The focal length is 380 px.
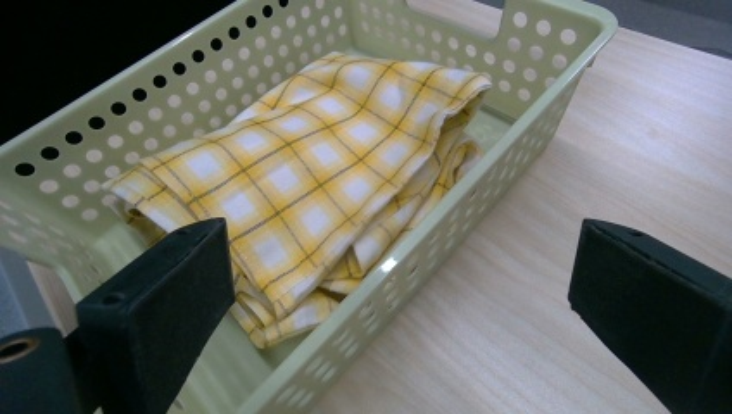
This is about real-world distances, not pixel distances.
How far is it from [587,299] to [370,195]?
129 millimetres

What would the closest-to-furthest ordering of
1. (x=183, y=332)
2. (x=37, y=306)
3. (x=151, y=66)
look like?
1. (x=183, y=332)
2. (x=37, y=306)
3. (x=151, y=66)

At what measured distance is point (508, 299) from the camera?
0.663ft

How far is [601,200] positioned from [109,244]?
0.32 m

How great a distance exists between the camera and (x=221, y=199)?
196 millimetres

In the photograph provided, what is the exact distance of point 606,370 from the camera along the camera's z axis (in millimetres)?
178

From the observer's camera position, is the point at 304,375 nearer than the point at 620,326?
No

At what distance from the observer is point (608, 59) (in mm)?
289

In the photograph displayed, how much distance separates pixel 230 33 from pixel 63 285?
0.673ft

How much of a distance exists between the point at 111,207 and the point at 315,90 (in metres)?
0.16

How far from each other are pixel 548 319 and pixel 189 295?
0.18 m

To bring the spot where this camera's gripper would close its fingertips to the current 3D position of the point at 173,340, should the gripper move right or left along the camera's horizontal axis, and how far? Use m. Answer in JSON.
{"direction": "left", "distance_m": 0.040}

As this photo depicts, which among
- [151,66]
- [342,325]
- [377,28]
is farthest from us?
[377,28]

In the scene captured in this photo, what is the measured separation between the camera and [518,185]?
23.9 centimetres

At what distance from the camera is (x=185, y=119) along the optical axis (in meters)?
0.27

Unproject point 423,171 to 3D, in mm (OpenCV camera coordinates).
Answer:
(32, -19, 206)

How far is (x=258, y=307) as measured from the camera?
20.2 centimetres

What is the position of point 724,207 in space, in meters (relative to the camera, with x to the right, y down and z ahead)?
(0.205, 0.001, 0.213)

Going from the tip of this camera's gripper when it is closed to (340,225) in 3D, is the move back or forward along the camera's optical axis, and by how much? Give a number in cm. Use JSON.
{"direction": "forward", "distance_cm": 8.7}

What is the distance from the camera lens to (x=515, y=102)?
10.15 inches

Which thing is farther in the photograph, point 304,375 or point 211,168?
point 211,168

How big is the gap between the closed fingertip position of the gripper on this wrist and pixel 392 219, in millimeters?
86

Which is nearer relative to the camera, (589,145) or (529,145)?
(529,145)

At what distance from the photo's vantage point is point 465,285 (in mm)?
210

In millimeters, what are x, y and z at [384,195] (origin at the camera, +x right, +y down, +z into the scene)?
(10, -6, 195)

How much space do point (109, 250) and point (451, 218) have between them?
23.2cm

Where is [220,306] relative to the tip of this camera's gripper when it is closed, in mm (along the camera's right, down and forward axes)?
(-39, 14, -35)
